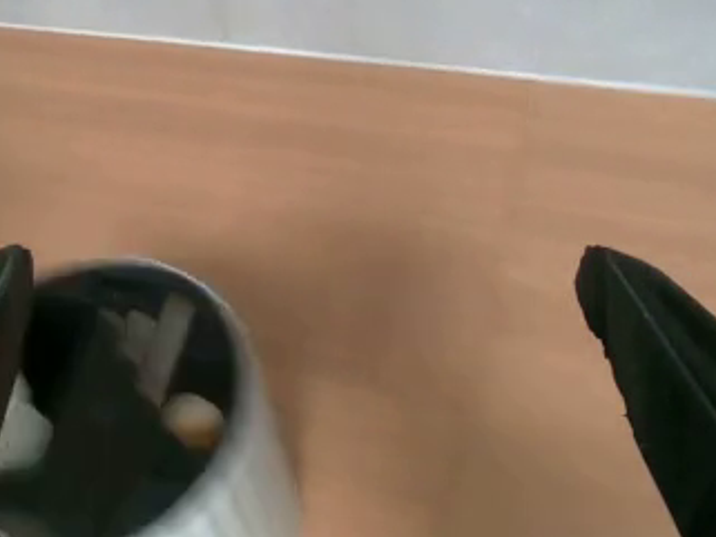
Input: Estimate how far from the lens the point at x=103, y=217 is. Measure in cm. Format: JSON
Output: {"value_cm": 66.2}
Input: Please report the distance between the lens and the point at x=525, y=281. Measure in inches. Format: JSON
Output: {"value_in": 23.4}
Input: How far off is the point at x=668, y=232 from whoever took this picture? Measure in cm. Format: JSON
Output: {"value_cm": 62.6}
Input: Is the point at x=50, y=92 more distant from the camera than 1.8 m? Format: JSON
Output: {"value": false}
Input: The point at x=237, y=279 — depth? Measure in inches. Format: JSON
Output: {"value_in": 23.8}
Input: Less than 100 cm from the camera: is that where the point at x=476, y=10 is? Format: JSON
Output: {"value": true}
